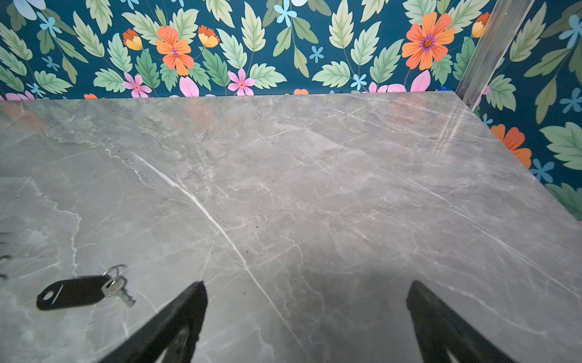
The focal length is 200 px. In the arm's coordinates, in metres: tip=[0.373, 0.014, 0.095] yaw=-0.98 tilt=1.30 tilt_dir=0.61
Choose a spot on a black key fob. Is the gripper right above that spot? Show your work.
Black key fob: pixel (79, 291)
Going straight down, the gripper lands at: (309, 336)
Gap right in the image: about -0.194 m
Gap up in the image: about 0.032 m
Image right, in the arm's axes = (cos(yaw), sin(yaw)) = (cos(-0.98), sin(-0.98)) = (0.557, -0.830)
Image up, in the arm's axes = (-sin(yaw), cos(yaw)) = (0.830, 0.557)
Move = gap right * image right + gap up * image up = -0.194 * (0.557, -0.830) + 0.032 * (0.830, 0.557) = (-0.081, 0.179) m
Goal = tip + move = (0.373, 0.014) + (-0.081, 0.179) = (0.292, 0.193) m
Length of the move = sqrt((-0.081)^2 + 0.179^2) = 0.196 m
Lined up (within 0.02 m)? 0.196 >= 0.02, so no
